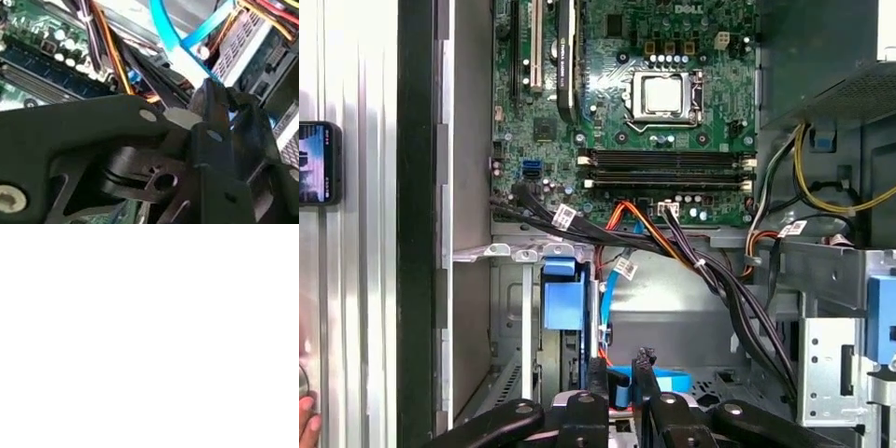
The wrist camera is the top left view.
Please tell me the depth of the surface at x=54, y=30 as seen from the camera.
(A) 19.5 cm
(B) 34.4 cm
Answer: B
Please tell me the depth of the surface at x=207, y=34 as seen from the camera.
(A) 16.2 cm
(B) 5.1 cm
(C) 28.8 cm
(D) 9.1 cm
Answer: C
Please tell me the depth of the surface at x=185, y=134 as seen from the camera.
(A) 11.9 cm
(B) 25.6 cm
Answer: A
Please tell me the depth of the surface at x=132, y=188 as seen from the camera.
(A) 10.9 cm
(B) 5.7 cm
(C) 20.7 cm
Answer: A
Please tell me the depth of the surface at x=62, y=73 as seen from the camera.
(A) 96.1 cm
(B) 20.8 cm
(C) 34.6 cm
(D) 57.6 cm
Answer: C
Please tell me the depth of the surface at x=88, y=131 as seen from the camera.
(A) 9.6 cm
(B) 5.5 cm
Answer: A
